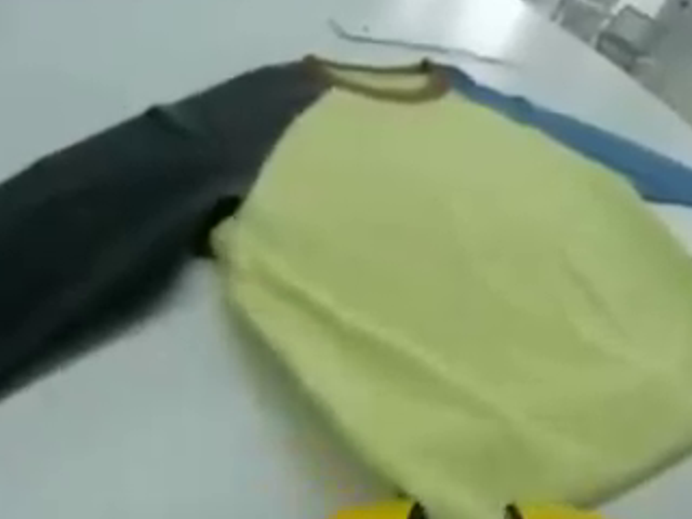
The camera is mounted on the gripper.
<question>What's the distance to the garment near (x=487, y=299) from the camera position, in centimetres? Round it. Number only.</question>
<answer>21</answer>
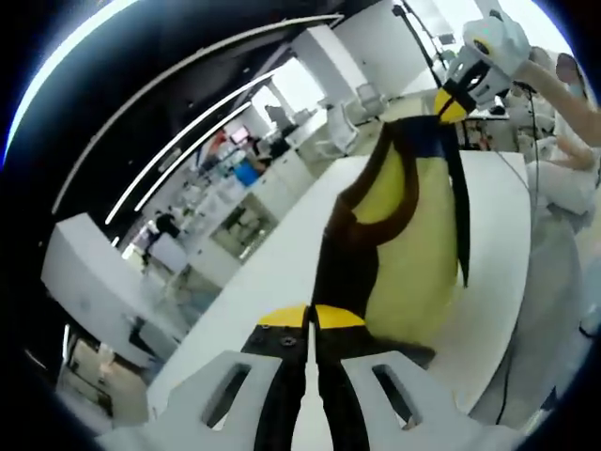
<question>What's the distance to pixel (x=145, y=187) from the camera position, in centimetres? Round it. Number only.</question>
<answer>468</answer>
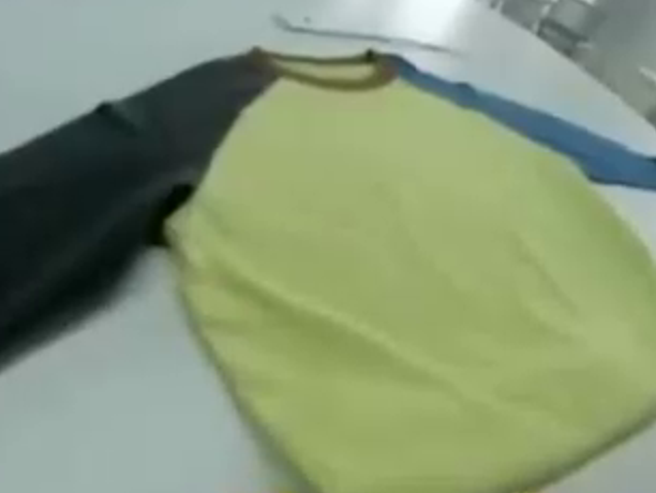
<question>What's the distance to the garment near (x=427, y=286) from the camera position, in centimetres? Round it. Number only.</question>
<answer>21</answer>
